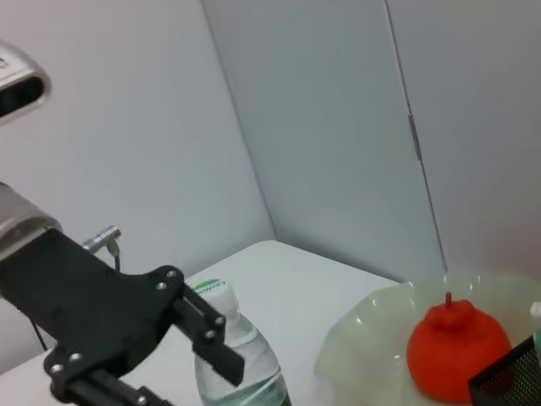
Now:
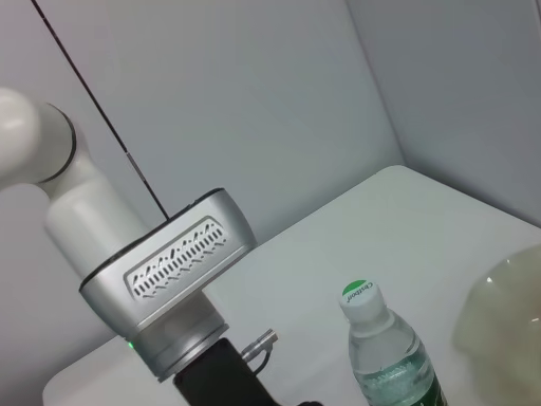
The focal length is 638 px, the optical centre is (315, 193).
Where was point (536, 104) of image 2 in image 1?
[398, 149]
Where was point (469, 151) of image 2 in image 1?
[340, 213]
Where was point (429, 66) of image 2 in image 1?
[303, 127]
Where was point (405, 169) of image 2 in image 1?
[278, 243]
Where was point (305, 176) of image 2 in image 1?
[175, 243]
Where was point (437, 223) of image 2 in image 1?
[307, 285]
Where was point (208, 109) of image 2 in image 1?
[76, 160]
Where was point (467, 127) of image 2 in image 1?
[338, 187]
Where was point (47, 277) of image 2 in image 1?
out of view
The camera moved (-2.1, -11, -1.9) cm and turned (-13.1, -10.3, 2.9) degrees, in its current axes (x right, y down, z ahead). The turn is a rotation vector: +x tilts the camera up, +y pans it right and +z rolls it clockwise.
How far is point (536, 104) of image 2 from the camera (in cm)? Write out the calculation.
In image 1: (398, 149)
Lens distortion: small
Without the rotation = (398, 149) rotated by (13.1, 10.3, -2.9) degrees = (519, -16)
Parallax in y = -16 - 104 = -120 px
Pixels from centre = -16 - 193 = -209 px
Depth = (focal length * move down - pixels from centre * move ahead) / parallax = (638 * (-11) - (-209) * (-1.9)) / (-120) = (-7018 - 397.1) / (-120) = -7415.1 / (-120) = 61.8 cm
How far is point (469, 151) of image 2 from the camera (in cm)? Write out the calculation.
In image 1: (340, 213)
Lens distortion: small
Without the rotation = (340, 213) rotated by (13.1, 10.3, -2.9) degrees = (456, 59)
Parallax in y = 59 - 151 = -92 px
Pixels from centre = 59 - 193 = -134 px
Depth = (focal length * move down - pixels from centre * move ahead) / parallax = (638 * (-11) - (-134) * (-1.9)) / (-92) = (-7018 - 254.6) / (-92) = -7272.6 / (-92) = 79.0 cm
